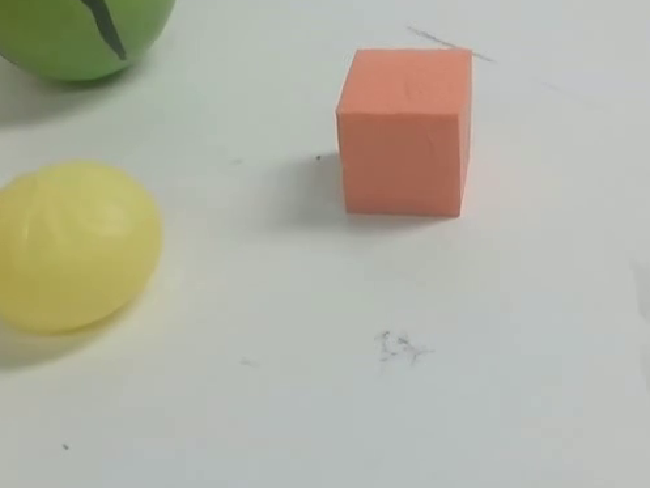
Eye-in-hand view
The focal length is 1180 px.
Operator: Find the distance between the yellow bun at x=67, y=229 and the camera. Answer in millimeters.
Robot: It's roughly 305 millimeters from the lens.
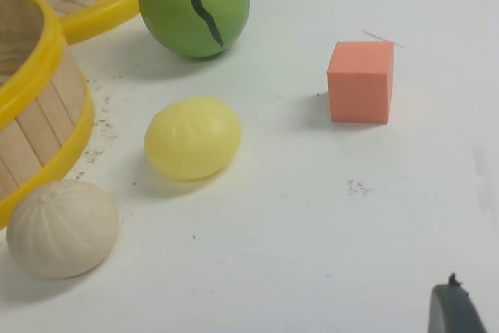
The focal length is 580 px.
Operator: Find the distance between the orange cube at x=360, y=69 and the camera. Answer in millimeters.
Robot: It's roughly 317 millimeters from the lens.
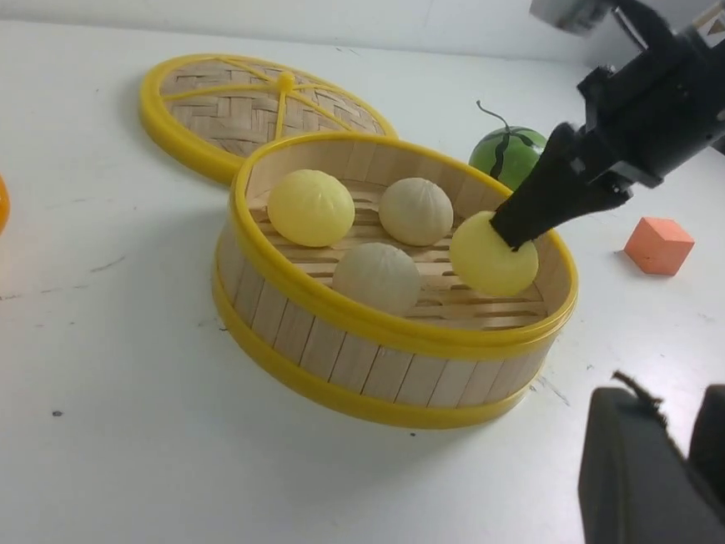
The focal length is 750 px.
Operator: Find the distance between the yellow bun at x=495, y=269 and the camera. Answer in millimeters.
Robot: It's roughly 439 millimeters from the lens.
